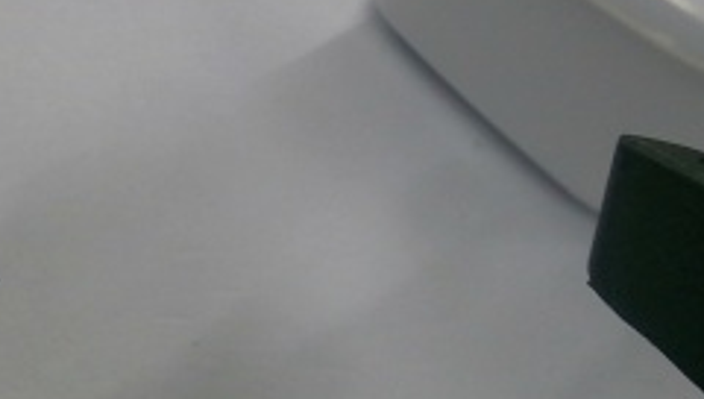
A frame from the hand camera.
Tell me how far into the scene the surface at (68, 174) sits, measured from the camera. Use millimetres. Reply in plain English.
The camera's distance to the surface at (68, 174) comes out to 154 mm.

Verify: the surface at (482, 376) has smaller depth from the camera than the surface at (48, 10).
Yep

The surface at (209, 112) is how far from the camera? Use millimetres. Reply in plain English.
The surface at (209, 112) is at a depth of 169 mm.

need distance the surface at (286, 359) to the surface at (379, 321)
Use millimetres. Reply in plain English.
The surface at (379, 321) lies at a distance from the surface at (286, 359) of about 22 mm.

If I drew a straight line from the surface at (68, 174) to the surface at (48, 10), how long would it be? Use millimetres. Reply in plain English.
distance from the surface at (68, 174) to the surface at (48, 10) is roughly 66 mm

